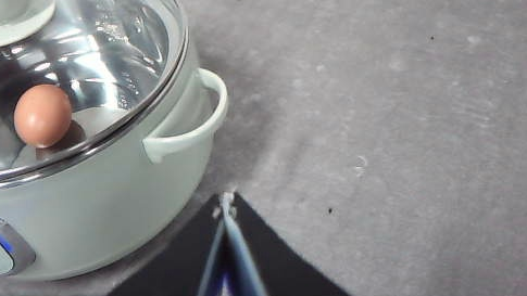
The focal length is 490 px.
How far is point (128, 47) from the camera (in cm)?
42.9
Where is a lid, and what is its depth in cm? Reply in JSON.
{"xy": [88, 37], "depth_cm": 43.6}
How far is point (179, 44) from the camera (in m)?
0.342
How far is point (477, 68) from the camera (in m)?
0.474
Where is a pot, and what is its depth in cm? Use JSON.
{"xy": [88, 200], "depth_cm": 30.3}
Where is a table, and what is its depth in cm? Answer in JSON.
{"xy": [435, 69], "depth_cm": 47.9}
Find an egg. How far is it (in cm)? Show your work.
Pixel: (45, 116)
Edge pixels: (42, 84), (42, 148)
Apparent size = 148 - 84 = 64 px
Real size ≈ 5.1 cm
Depth = focal length · real size / apparent size = 490 · 5.1 / 64 = 39.0 cm
